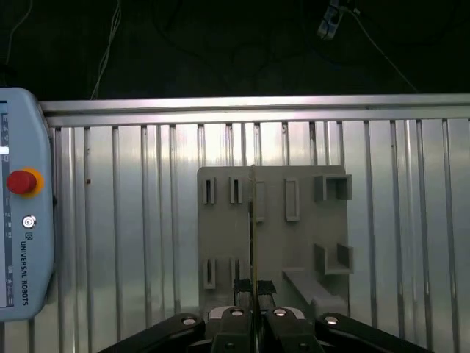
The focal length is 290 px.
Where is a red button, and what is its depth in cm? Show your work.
Location: (22, 182)
Opposite edges: (21, 170), (21, 194)
Apparent size = 194 − 170 = 24 px
Physical size ≈ 2.8 cm
Depth = focal length × physical size / apparent size = 290 × 2.8 / 24 = 33.8 cm
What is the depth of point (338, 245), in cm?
39.6
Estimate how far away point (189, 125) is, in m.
0.41
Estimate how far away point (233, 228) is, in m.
0.40
